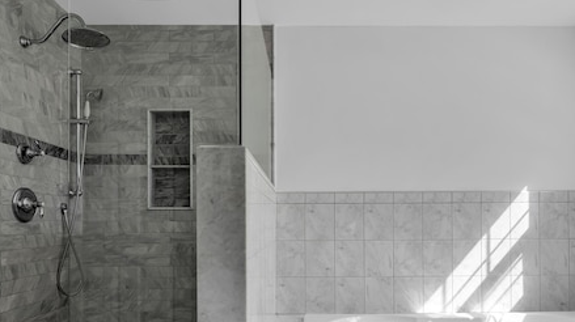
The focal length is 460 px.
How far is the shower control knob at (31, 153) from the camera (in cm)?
208.2
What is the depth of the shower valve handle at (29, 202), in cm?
207.6
